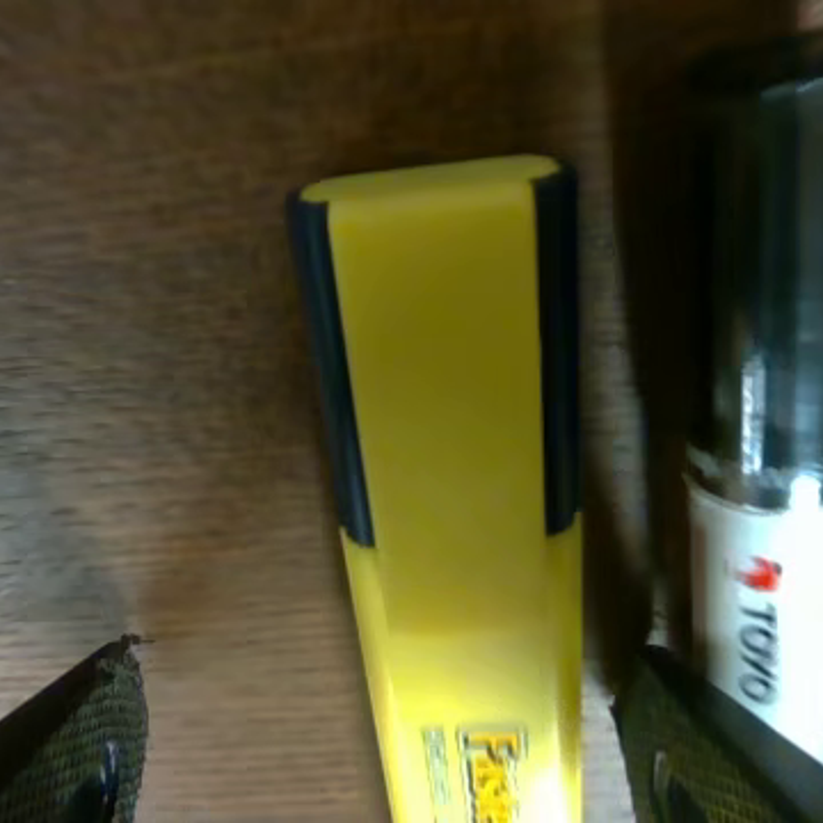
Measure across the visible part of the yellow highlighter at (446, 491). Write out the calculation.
Physical span ≈ 2.3 cm
Edges: (337, 494), (579, 488)
Span in pixels = √((579 − 337)² + (494 − 488)²) = 242 px
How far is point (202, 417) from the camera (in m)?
0.08
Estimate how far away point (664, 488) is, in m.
0.09
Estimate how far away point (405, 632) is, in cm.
7.7
